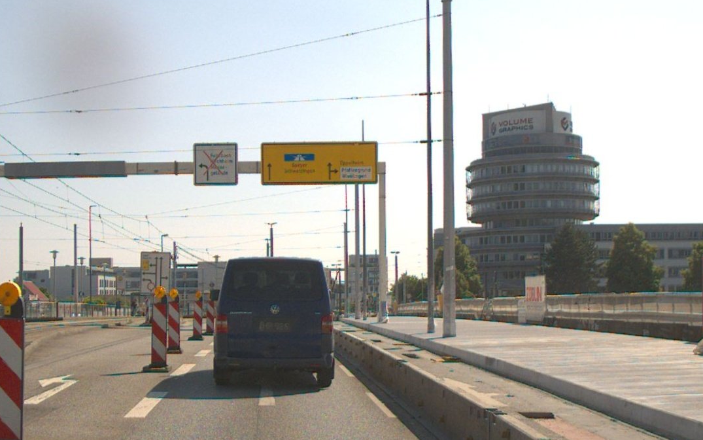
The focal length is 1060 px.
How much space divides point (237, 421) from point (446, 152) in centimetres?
2121

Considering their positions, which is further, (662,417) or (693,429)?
(662,417)

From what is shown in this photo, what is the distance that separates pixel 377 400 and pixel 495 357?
7.49 metres

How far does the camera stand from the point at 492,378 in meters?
18.9

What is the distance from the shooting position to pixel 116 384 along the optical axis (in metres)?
16.2

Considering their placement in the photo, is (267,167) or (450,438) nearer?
(450,438)

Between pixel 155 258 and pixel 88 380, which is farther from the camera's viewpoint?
pixel 155 258

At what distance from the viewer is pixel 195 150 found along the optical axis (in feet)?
173

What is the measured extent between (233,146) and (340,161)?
536 centimetres

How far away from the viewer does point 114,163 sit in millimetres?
52435

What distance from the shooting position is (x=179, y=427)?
1122cm

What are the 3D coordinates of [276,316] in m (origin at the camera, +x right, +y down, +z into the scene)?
(-1.09, 1.34, 15.29)

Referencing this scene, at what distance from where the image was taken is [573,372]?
16974 millimetres

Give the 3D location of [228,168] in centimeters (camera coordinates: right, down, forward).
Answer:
(-614, -245, 5266)

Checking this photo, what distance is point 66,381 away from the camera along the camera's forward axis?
16.4 metres

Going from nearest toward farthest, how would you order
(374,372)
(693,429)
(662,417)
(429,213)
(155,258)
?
(693,429)
(662,417)
(374,372)
(429,213)
(155,258)

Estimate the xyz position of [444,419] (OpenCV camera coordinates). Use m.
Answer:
(0.95, 1.95, 10.88)

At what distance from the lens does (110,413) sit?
1240 cm

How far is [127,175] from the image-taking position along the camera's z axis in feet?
173

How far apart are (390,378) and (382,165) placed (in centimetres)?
3841

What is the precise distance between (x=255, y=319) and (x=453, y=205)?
57.2ft

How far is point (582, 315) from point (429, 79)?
9384 mm

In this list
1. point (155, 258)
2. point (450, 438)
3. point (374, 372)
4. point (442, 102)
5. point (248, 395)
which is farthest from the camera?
point (155, 258)
